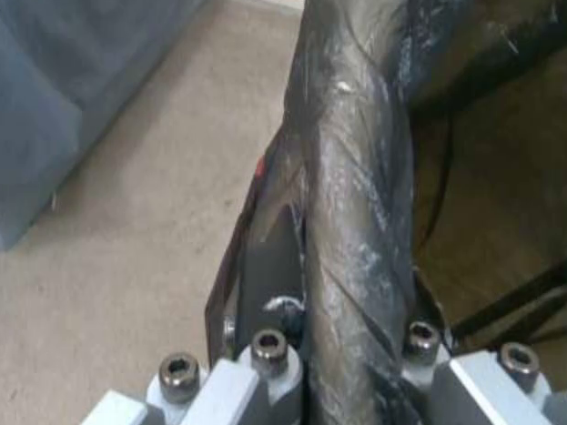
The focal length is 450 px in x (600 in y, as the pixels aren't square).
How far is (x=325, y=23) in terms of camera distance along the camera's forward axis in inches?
4.52

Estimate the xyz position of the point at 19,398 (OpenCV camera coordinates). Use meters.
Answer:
(-0.311, 0.164, 0.504)

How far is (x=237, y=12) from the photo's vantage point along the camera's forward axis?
114.9 centimetres

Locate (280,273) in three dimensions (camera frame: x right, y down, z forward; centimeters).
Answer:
(-0.1, 1.2, 11.3)

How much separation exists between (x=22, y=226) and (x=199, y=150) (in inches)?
12.12

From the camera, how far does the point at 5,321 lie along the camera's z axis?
562mm

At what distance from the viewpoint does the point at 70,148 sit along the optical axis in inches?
22.31

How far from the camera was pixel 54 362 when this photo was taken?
1.761 ft

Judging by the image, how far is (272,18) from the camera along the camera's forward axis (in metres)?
1.147

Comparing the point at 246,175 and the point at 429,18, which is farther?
the point at 246,175

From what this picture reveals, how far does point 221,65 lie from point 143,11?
253mm

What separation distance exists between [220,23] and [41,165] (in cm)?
65.5

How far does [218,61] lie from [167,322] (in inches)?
21.58

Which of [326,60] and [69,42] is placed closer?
[326,60]

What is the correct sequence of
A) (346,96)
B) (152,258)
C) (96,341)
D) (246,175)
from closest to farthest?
1. (346,96)
2. (96,341)
3. (152,258)
4. (246,175)

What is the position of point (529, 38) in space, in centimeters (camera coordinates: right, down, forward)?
(9.4, -5.0, 18.1)

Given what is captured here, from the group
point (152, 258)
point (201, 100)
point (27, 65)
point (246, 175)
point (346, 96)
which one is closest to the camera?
point (346, 96)

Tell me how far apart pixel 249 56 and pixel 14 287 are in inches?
24.54

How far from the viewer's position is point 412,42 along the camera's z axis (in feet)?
0.405

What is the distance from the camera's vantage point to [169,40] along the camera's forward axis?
0.953 meters

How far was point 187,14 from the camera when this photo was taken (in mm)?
1043

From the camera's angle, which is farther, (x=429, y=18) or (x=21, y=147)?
(x=21, y=147)

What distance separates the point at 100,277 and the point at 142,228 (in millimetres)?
93
